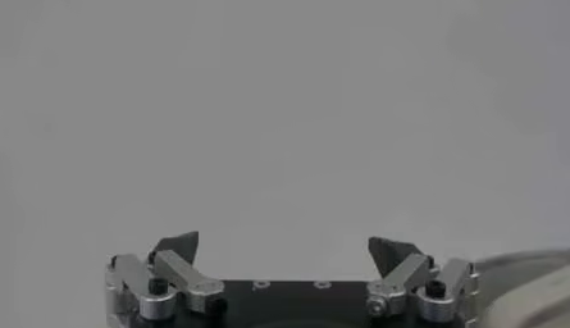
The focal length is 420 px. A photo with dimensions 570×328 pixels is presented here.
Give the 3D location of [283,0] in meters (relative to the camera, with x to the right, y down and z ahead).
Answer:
(-0.002, -0.183, 0.465)

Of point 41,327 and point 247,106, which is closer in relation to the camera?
point 247,106

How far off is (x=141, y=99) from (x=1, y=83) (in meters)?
0.168

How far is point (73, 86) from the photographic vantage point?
0.487 metres

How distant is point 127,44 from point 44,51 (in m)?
0.102

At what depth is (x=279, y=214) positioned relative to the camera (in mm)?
507

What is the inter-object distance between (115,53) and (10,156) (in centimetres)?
18.3

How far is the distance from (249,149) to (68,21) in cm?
26.1

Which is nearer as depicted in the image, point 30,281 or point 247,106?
point 247,106

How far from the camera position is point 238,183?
19.83 inches

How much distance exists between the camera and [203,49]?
47.7 centimetres

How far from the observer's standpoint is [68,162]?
1.657 feet

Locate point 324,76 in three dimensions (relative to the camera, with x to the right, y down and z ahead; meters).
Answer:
(0.044, -0.100, 0.476)

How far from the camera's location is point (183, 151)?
499mm

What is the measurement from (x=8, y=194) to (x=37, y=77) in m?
0.150

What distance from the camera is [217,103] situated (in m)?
0.488

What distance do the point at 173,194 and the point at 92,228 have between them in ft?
0.377

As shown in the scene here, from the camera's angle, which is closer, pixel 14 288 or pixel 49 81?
pixel 49 81

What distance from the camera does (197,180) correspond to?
504 mm

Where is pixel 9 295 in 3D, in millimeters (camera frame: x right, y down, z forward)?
(-352, 168, 525)

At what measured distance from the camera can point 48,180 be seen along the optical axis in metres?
0.508
